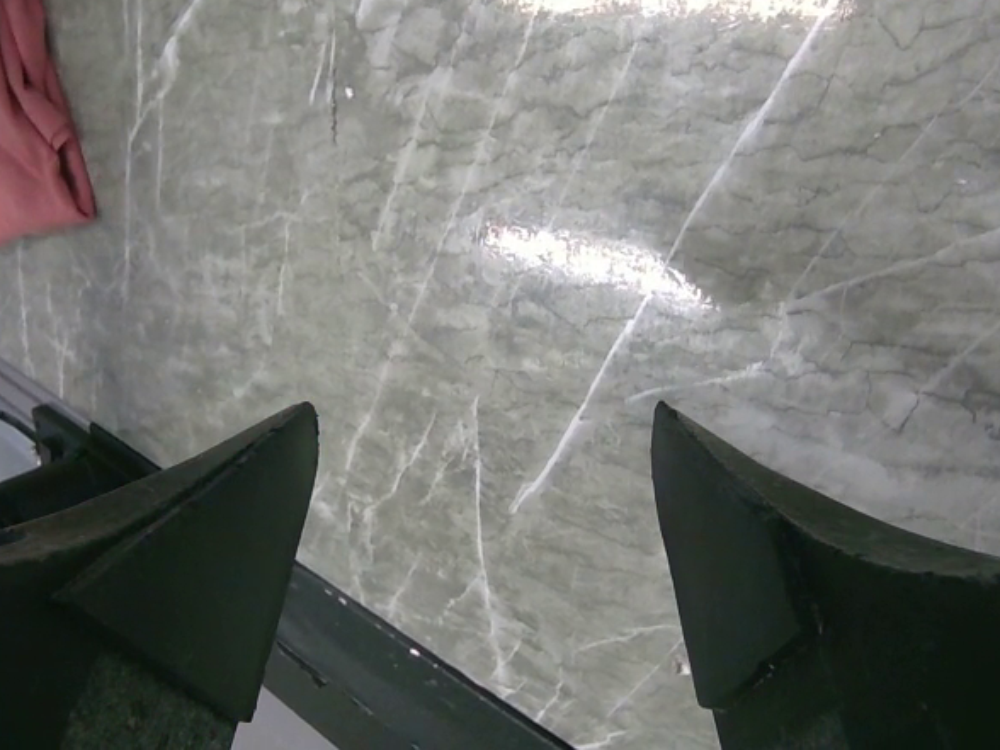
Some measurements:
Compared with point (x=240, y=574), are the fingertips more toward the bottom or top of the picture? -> top
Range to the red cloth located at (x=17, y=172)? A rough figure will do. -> ~39 centimeters
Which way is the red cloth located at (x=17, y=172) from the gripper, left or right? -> left
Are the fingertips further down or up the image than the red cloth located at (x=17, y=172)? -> down
